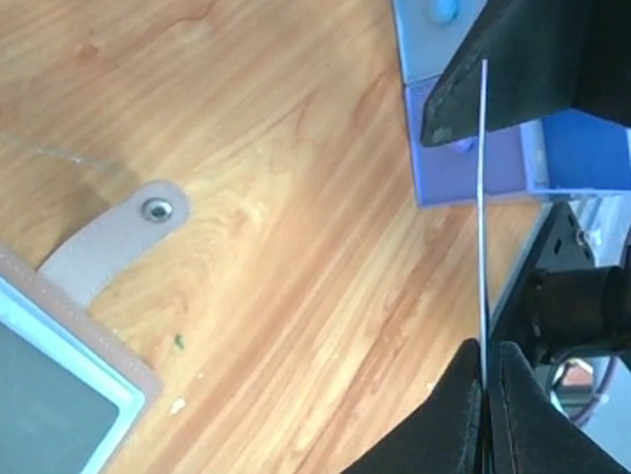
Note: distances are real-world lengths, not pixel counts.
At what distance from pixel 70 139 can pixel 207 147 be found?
0.060 metres

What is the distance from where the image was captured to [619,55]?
8.86 inches

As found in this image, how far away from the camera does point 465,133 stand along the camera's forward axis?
0.199 metres

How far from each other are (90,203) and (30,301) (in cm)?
4.4

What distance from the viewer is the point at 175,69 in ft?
1.125

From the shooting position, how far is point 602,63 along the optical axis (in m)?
0.230

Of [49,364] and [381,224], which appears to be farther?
[381,224]

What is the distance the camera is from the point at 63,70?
30.8 centimetres

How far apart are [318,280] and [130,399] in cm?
11.8

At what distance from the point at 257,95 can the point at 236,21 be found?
0.114 feet

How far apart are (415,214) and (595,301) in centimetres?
13.7

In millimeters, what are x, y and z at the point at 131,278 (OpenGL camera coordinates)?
(-68, -16, -315)

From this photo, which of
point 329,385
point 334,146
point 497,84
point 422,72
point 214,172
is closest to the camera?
point 497,84

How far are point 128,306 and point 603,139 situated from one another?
0.358 meters

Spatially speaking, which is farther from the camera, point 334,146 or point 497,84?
point 334,146

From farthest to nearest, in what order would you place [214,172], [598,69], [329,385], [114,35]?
1. [329,385]
2. [214,172]
3. [114,35]
4. [598,69]

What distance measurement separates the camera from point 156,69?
1.104ft

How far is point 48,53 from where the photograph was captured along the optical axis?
30.5cm

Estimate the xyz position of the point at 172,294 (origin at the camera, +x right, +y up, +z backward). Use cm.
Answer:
(-5.6, -2.4, -32.7)

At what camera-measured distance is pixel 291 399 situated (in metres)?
0.362

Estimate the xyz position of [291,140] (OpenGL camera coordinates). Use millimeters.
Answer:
(-10, 47, -385)

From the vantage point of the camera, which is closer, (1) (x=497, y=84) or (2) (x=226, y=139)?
(1) (x=497, y=84)

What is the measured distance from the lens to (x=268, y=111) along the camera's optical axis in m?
0.376
